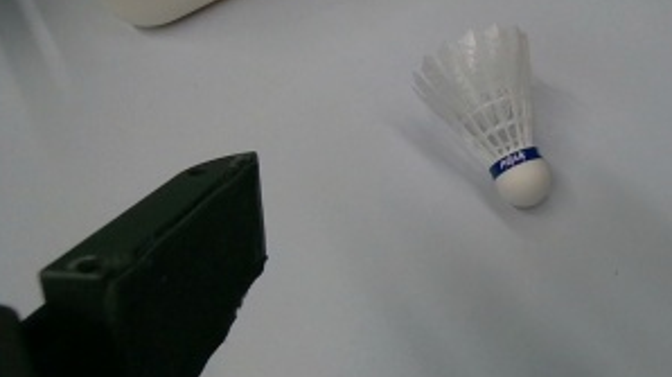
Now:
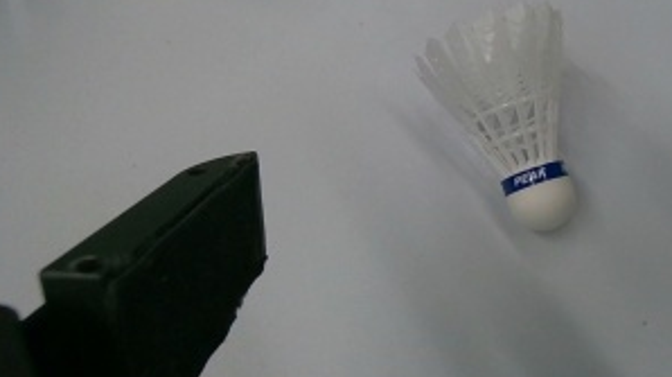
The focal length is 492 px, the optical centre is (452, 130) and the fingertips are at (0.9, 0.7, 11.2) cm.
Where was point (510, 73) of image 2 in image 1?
[491, 78]
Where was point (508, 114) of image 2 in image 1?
[491, 111]
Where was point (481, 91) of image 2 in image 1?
[468, 94]
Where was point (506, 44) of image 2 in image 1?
[485, 55]
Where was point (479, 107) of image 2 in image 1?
[467, 107]
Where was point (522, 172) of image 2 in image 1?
[505, 157]
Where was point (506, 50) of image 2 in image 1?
[486, 60]
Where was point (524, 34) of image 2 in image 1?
[499, 48]
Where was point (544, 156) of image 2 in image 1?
[523, 145]
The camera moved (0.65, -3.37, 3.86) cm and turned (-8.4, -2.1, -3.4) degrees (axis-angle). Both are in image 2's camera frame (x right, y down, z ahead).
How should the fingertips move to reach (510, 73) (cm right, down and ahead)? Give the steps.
In image 1: (491, 78)
Lens distortion: small
Without the rotation = (491, 78) rotated by (8.4, 2.1, 3.4) degrees = (516, 6)
Shift in y = 6 - 73 = -67 px
Pixels from centre = 6 - 130 = -124 px
Depth = (focal length · move down - pixels from centre · move ahead) / shift = (492 · (-3.37) - (-124) · 3.86) / (-67) = (-1658.04 - (-478.64)) / (-67) = -1179.4 / (-67) = 17.6 cm
Right of the camera = (x - centre x) · depth / focal length = (510 - 452) · 17.6 / 492 = 2.1 cm
Down from the camera = (y - centre y) · depth / focal length = (73 - 130) · 17.6 / 492 = -2.0 cm
Offset = (right, down, depth) - fingertips = (2.1, -2.0, 17.6) - (0.9, 0.7, 11.2) = (1.2, -2.7, 6.4) cm
Between the fingers? no
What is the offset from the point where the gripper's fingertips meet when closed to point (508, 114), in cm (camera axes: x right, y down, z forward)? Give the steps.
In image 1: (491, 111)
Lens distortion: small
Without the rotation = (491, 111) rotated by (8.4, 2.1, 3.4) degrees = (513, 41)
Shift in y = 41 - 114 = -73 px
Pixels from centre = 41 - 130 = -89 px
Depth = (focal length · move down - pixels from centre · move ahead) / shift = (492 · (-3.37) - (-89) · 3.86) / (-73) = (-1658.04 - (-343.54)) / (-73) = -1314.5 / (-73) = 18.0 cm
Right of the camera = (x - centre x) · depth / focal length = (508 - 452) · 18.0 / 492 = 2.0 cm
Down from the camera = (y - centre y) · depth / focal length = (114 - 130) · 18.0 / 492 = -0.6 cm
Offset = (right, down, depth) - fingertips = (2.0, -0.6, 18.0) - (0.9, 0.7, 11.2) = (1.1, -1.3, 6.8) cm
Between the fingers? no
